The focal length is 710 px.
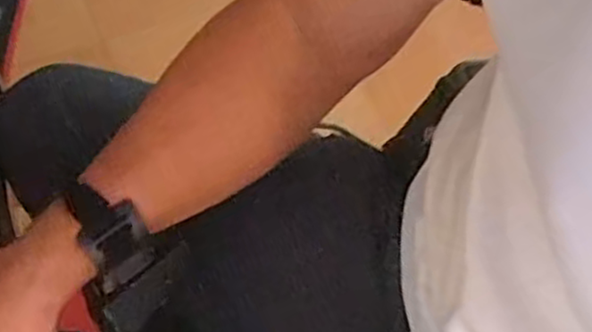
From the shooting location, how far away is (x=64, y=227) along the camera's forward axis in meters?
0.391

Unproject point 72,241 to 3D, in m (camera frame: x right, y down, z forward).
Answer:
(-0.124, 0.042, 0.387)

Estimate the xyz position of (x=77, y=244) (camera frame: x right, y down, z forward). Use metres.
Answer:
(-0.122, 0.044, 0.388)

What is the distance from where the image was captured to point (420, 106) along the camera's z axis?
580mm

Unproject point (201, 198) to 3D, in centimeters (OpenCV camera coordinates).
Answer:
(-5.8, 2.0, 42.8)

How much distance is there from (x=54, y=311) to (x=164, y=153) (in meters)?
0.109

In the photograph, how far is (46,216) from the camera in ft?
1.319

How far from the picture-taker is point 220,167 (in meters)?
0.414

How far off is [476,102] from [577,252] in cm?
13.7

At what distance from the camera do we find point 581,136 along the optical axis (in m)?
0.279

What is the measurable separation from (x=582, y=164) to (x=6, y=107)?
1.477 ft

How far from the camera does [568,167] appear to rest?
28.9 cm

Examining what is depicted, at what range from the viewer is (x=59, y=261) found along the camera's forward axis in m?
0.386

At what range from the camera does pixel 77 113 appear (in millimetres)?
591

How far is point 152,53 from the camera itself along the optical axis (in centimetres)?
133.8
